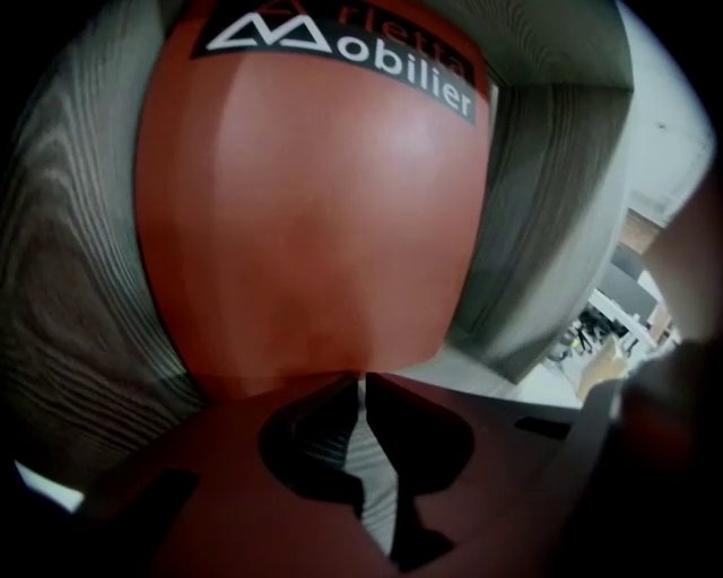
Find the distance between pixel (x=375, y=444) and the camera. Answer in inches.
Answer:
3.2
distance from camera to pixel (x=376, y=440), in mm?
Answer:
83
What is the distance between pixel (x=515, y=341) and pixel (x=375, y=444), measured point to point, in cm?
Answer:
14.9
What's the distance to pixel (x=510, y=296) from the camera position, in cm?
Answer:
12.9
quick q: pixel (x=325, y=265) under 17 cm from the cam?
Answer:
Yes.
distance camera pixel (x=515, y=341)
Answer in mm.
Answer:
123
